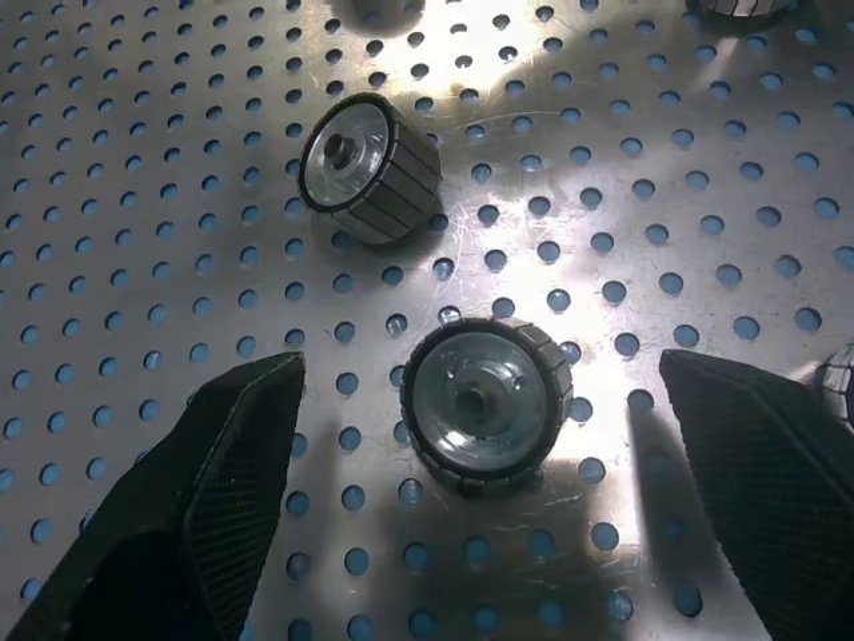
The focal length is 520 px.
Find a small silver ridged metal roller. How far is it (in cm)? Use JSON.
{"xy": [368, 170], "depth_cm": 13.1}
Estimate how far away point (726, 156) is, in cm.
14.5
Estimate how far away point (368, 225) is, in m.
0.138
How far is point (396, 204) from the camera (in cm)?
13.7
